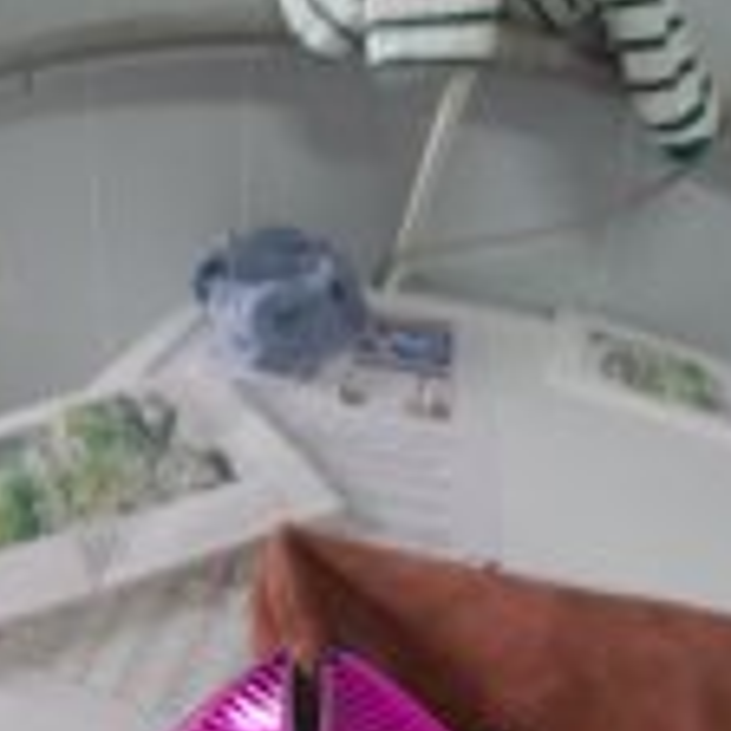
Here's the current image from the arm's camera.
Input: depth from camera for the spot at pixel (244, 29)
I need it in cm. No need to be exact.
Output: 46 cm
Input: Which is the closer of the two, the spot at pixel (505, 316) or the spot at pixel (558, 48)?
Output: the spot at pixel (558, 48)
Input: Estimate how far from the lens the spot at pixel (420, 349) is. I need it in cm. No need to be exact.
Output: 48 cm
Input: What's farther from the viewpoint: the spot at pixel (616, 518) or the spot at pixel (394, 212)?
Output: the spot at pixel (394, 212)
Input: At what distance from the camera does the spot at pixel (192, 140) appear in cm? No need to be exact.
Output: 59 cm
